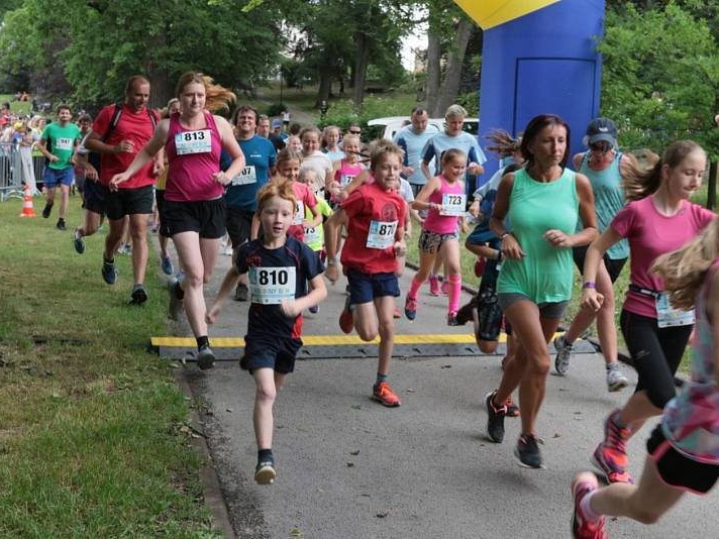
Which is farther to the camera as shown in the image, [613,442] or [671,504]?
[613,442]

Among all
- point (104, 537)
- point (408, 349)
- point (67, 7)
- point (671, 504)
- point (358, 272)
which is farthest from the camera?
point (67, 7)

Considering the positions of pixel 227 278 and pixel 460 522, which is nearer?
pixel 460 522

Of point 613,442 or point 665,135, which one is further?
point 665,135

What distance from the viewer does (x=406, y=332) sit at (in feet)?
31.4

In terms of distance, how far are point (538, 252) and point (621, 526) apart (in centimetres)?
152

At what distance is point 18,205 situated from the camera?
2393cm

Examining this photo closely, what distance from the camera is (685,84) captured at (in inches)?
707

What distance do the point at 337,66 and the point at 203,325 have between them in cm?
6092

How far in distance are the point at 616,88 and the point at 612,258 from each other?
11.2 metres

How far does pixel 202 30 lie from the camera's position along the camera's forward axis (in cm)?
3639

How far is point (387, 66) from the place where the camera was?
64.4 meters

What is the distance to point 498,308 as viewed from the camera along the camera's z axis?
688cm

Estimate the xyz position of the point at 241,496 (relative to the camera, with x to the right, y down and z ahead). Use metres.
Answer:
(-0.59, 1.13, 4.91)

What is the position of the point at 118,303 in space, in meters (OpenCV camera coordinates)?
(-2.44, 0.34, 10.01)

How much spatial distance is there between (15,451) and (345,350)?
3.83 metres

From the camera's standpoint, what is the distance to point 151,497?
14.9 ft

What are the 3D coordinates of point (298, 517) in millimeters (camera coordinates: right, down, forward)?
(-290, 1177, 4670)

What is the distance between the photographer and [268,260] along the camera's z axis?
546cm

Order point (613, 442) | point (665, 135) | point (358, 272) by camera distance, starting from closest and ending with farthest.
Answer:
point (613, 442)
point (358, 272)
point (665, 135)

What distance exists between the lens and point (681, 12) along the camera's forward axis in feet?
58.6

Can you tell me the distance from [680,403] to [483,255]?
156 inches

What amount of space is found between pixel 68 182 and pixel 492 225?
14742mm
